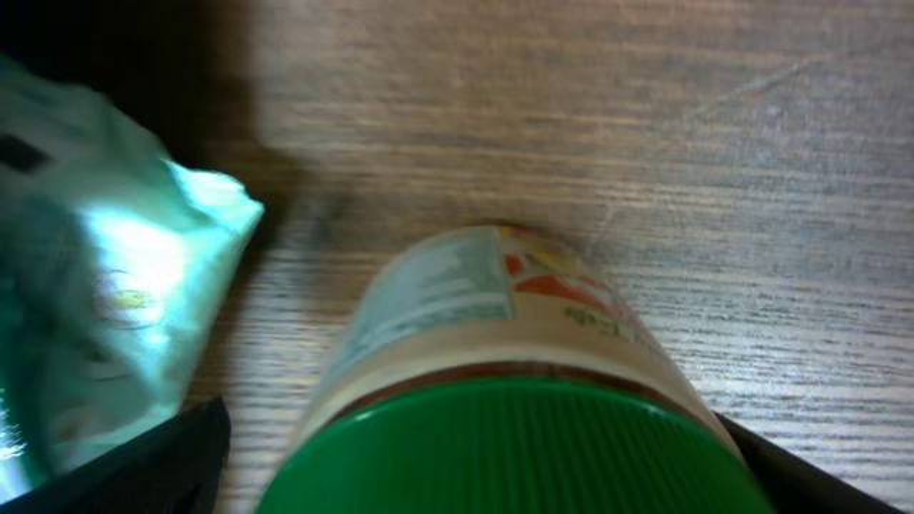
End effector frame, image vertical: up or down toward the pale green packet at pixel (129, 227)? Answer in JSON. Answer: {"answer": "up"}
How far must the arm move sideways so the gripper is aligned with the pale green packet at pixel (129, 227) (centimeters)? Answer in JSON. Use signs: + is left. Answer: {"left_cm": 5.6}
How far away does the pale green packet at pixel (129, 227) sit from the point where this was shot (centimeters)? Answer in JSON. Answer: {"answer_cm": 8.0}
